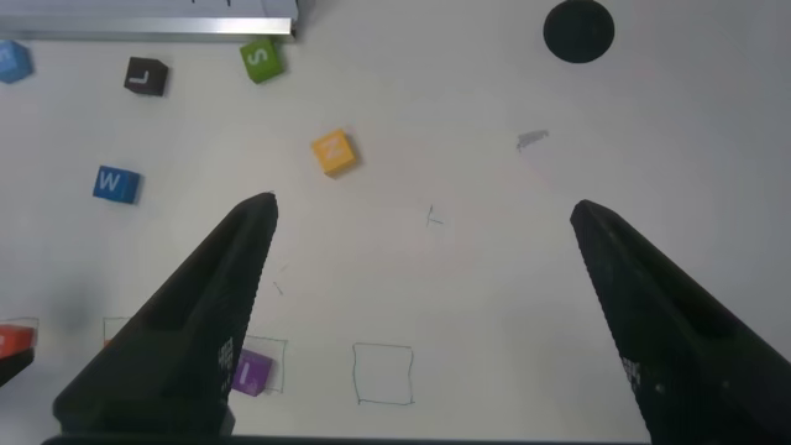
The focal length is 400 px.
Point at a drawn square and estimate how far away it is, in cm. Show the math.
Pixel: (383, 360)
Opposite edges: (383, 345), (383, 403)
Size in pixels = 403 - 345 = 58 px
Physical size ≈ 4.7 cm
Distance from the camera = focal length * physical size / size in pixels = 400 * 4.7 / 58 = 32.4 cm
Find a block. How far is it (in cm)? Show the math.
Pixel: (146, 72)
Opposite edges: (143, 94), (149, 58)
Size in pixels = sqrt((149 - 143)^2 + (94 - 58)^2) = 36 px
Physical size ≈ 3.4 cm
Distance from the camera = focal length * physical size / size in pixels = 400 * 3.4 / 36 = 37.8 cm
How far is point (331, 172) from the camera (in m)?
0.342
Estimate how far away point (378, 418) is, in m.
0.330
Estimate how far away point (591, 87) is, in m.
0.338
